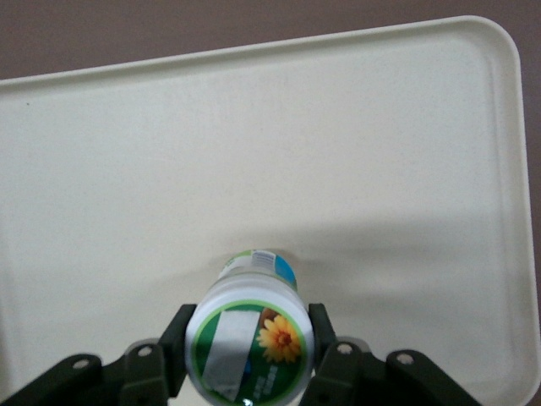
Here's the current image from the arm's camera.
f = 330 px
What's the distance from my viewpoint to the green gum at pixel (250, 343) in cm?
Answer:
~12.7 cm.
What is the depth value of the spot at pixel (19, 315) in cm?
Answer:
~23.7 cm.
